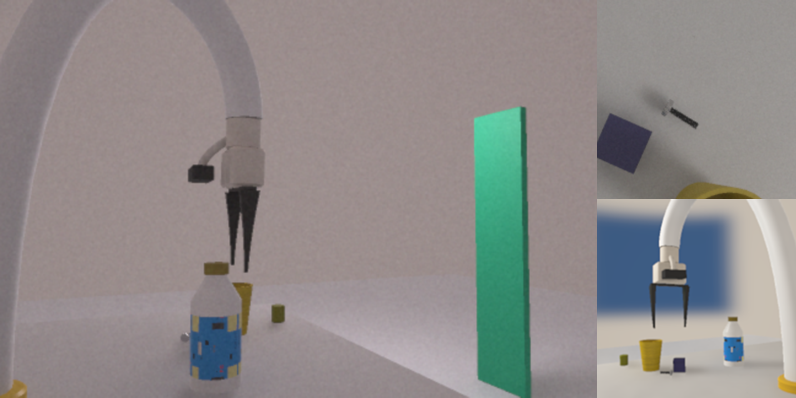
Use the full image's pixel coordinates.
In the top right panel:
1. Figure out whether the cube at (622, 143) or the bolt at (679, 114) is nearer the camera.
the cube
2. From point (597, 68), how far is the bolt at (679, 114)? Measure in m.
approx. 0.078 m
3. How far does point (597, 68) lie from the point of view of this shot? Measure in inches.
approx. 9.7 in
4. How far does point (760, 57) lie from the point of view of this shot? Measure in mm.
approx. 274 mm
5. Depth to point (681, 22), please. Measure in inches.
approx. 10.4 in
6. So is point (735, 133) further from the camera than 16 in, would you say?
no
